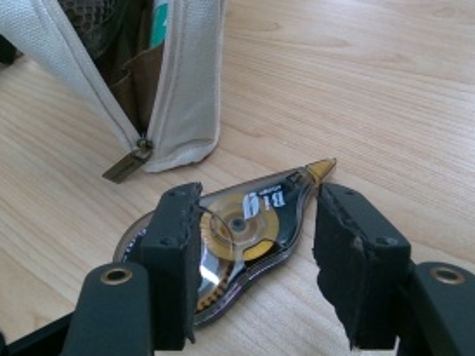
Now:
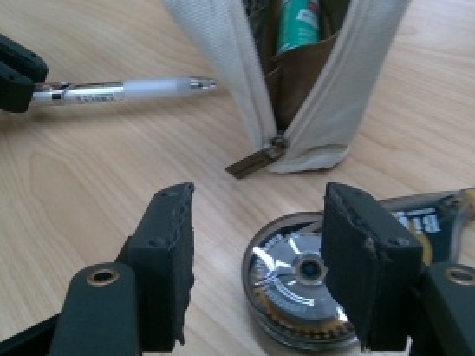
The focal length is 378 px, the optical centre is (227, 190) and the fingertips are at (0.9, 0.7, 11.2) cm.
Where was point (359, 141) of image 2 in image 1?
[227, 133]
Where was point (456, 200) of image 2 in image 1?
[300, 175]
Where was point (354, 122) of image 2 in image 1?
[208, 117]
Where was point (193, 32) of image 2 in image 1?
[30, 51]
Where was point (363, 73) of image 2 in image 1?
[199, 73]
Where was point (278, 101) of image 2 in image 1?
[137, 105]
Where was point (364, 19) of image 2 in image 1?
[184, 26]
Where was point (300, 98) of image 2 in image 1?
[151, 101]
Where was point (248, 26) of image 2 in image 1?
[80, 41]
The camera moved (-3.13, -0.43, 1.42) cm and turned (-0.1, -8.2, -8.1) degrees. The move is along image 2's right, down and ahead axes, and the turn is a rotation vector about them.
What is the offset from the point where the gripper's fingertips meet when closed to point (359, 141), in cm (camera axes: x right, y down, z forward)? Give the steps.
In image 1: (227, 133)
Lens distortion: small
With the camera's turn undone = (227, 133) rotated by (0.1, 8.2, 8.1) degrees = (290, 136)
Disparity in x = 290 - 359 = -69 px
Pixels from centre = 290 - 227 = 63 px
Depth = (focal length * move right - pixels from centre * move ahead) / disparity = (378 * (-3.13) - 63 * 1.42) / (-69) = (-1183.14 - 89.46) / (-69) = -1272.6 / (-69) = 18.4 cm
Right of the camera = (x - centre x) * depth / focal length = (359 - 227) * 18.4 / 378 = 6.4 cm
Down from the camera = (y - centre y) * depth / focal length = (141 - 190) * 18.4 / 378 = -2.4 cm
Offset = (right, down, depth) - fingertips = (6.4, -2.4, 18.4) - (0.9, 0.7, 11.2) = (5.5, -3.1, 7.2) cm
Between the fingers? no
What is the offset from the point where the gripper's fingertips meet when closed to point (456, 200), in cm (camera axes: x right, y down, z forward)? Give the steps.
In image 1: (300, 175)
Lens distortion: small
With the camera's turn undone = (300, 175) rotated by (0.1, 8.2, 8.1) degrees = (359, 189)
Disparity in x = 359 - 456 = -97 px
Pixels from centre = 359 - 227 = 132 px
Depth = (focal length * move right - pixels from centre * move ahead) / disparity = (378 * (-3.13) - 132 * 1.42) / (-97) = (-1183.14 - 187.44) / (-97) = -1370.58 / (-97) = 14.1 cm
Right of the camera = (x - centre x) * depth / focal length = (456 - 227) * 14.1 / 378 = 8.5 cm
Down from the camera = (y - centre y) * depth / focal length = (200 - 190) * 14.1 / 378 = 0.4 cm
Offset = (right, down, depth) - fingertips = (8.5, 0.4, 14.1) - (0.9, 0.7, 11.2) = (7.6, -0.3, 2.9) cm
Between the fingers? no
